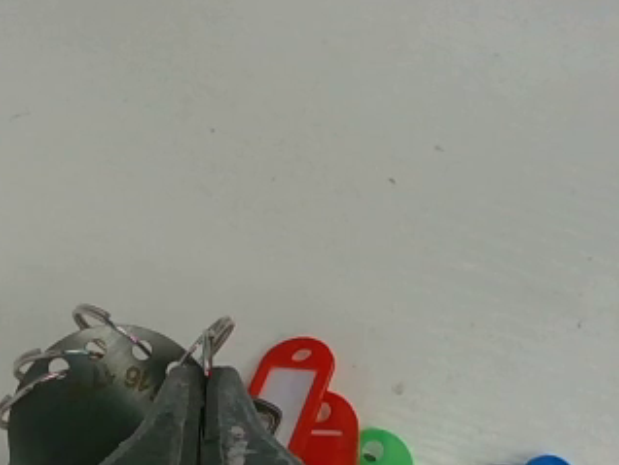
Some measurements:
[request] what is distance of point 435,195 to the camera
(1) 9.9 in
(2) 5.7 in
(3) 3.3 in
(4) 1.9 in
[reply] 1
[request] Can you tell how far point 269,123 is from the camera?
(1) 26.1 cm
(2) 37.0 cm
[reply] 1
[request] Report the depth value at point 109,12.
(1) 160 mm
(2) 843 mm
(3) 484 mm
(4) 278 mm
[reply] 4
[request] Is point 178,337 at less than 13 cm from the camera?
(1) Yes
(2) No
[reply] 2
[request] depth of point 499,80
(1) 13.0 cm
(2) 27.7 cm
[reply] 2
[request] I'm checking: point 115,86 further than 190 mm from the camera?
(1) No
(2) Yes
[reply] 2
